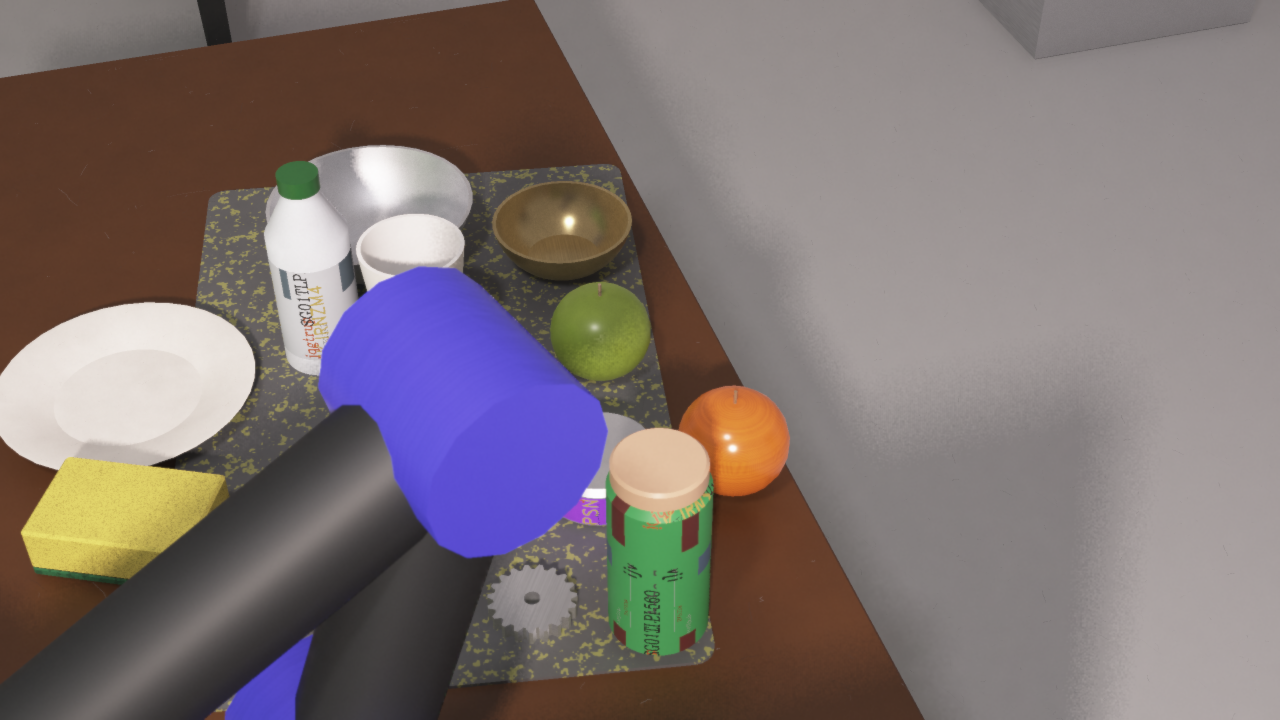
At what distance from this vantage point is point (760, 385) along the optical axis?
2377mm

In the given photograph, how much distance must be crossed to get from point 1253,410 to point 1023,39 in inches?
39.25

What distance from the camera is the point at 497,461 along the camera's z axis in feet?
2.21

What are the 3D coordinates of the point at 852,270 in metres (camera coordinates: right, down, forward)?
(0.326, -0.137, 2.578)

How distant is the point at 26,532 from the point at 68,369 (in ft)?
0.67

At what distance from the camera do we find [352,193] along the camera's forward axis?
4.644ft

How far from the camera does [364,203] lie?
1417 millimetres

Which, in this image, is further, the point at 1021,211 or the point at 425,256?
the point at 1021,211

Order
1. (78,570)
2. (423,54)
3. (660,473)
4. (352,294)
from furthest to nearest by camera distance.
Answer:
(423,54) → (352,294) → (78,570) → (660,473)

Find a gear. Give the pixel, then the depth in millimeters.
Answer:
[526, 615], 1076 millimeters

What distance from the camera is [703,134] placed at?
2.87 meters

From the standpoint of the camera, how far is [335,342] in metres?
0.71

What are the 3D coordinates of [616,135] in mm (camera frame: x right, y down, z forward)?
(-40, -383, 2865)

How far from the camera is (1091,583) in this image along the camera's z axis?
82.43 inches

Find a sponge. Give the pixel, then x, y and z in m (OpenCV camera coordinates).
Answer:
(115, 517), at (-0.345, 0.103, 1.103)

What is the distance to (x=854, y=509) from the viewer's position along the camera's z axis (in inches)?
86.29

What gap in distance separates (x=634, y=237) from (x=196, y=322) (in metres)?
0.36

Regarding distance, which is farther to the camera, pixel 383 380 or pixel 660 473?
pixel 660 473

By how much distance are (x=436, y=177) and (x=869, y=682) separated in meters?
0.59
